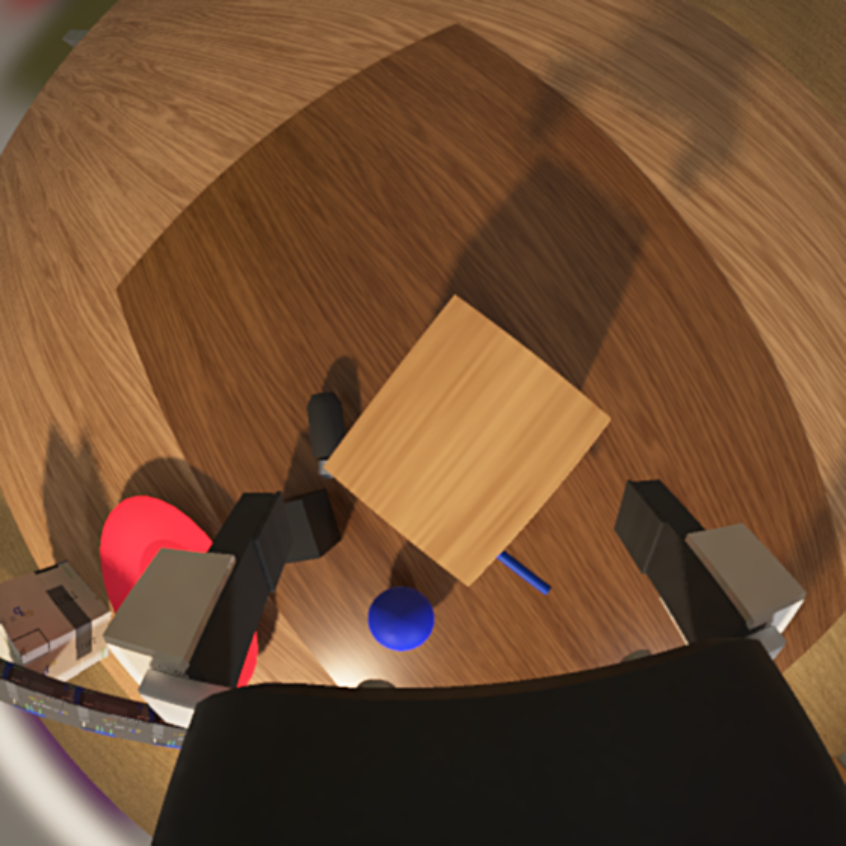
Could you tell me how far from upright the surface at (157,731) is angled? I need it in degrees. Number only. 49
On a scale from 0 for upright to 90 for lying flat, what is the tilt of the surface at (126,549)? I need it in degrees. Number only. 64
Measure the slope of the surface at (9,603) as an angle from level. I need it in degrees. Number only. 90
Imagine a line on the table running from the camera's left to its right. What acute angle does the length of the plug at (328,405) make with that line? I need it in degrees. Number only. 83
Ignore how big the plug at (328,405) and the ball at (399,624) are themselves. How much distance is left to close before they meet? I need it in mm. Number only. 78
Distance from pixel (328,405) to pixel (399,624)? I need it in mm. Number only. 138
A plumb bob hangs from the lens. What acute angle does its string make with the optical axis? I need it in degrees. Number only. 10
